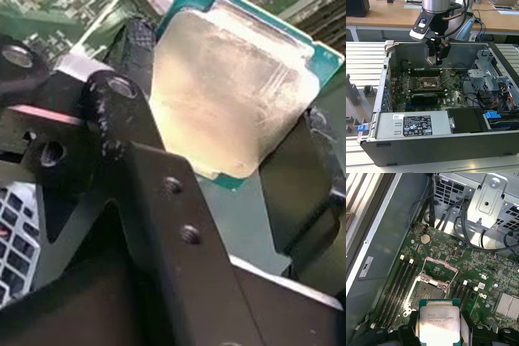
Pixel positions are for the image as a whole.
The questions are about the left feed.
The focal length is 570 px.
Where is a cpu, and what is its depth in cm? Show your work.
Position in the image: (226, 95)
Edges: (154, 47), (292, 126)
Span in the image = √((292 - 154)² + (126 - 47)²) = 159 px
Actual span ≈ 4.2 cm
Depth = focal length × actual span / span in the image = 570 × 4.2 / 159 = 15.1 cm
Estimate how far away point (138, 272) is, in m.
0.07
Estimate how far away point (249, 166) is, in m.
0.16
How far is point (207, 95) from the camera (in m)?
0.14
